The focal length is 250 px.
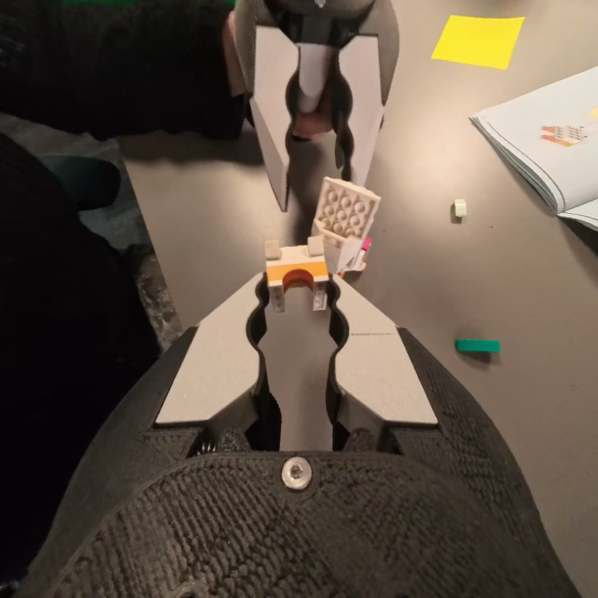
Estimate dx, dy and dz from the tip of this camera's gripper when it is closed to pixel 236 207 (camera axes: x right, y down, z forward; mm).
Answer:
(-61, -77, 95)

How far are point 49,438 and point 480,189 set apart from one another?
0.419 meters

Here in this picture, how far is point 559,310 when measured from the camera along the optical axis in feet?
0.609

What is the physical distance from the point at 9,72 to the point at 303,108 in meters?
0.259

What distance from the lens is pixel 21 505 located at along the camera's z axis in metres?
0.195

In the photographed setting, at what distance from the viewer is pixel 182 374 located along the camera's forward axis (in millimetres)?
76

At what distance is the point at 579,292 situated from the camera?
0.188 metres

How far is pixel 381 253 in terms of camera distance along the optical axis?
216 millimetres

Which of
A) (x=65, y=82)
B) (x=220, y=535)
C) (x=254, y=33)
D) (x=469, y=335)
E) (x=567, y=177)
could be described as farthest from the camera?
(x=65, y=82)

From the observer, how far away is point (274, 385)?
7.55 inches

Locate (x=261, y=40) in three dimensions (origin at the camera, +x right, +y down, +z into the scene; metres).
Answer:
(-0.022, -0.148, 0.144)

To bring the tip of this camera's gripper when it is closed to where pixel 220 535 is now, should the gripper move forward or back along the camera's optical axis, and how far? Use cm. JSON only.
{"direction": "back", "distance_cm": 11.1}

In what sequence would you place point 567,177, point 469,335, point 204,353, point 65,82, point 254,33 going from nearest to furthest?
point 204,353 → point 254,33 → point 469,335 → point 567,177 → point 65,82

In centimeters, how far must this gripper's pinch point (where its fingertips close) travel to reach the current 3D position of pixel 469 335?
13.9

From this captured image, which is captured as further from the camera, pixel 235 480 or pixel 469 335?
pixel 469 335

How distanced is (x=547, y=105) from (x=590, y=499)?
0.327 m

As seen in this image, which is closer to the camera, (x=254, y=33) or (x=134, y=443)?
(x=134, y=443)

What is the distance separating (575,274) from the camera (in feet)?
0.630

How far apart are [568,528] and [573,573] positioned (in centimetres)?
2.1

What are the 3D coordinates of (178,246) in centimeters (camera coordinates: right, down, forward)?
(-11.5, -5.0, 24.1)

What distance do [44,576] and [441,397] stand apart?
0.287 ft

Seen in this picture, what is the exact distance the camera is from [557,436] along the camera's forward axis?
162 mm

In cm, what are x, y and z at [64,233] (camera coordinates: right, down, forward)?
(-21.1, -5.9, 22.6)

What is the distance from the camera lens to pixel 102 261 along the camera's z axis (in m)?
0.265

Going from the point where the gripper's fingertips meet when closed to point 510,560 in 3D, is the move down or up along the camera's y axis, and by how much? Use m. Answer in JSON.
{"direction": "down", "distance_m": 0.055}

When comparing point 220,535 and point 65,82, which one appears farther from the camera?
point 65,82

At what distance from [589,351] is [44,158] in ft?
1.953
